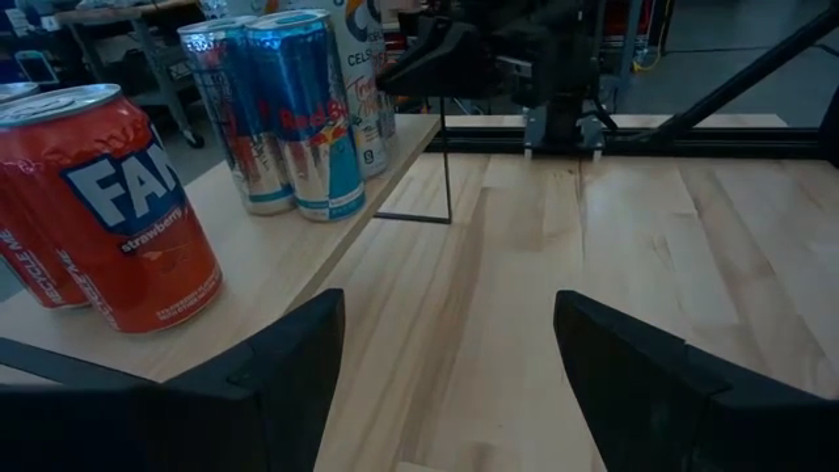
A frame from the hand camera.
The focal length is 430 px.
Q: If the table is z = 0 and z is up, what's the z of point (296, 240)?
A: 14.8 cm
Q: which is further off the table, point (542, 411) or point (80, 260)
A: Point (80, 260)
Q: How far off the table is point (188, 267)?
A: 18.3 cm
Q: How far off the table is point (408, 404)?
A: 0.0 cm
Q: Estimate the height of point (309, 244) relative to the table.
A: 14.8 cm
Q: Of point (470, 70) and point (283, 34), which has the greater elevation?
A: Point (283, 34)
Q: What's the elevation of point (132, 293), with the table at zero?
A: 18.4 cm
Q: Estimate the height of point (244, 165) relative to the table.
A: 19.3 cm
